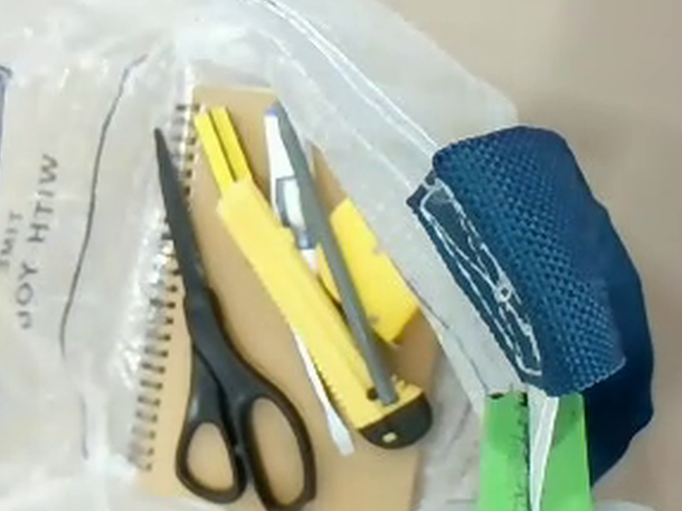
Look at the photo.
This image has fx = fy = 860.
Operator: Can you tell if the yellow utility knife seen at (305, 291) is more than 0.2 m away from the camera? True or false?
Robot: True
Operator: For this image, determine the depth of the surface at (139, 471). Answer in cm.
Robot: It's about 37.0 cm away.
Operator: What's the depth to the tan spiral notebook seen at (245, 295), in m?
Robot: About 0.370 m.
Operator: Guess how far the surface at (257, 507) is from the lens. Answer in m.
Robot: The depth is 0.367 m.
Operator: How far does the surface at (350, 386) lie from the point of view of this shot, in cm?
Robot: Depth: 34.3 cm.
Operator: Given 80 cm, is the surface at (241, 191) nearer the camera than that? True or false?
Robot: True
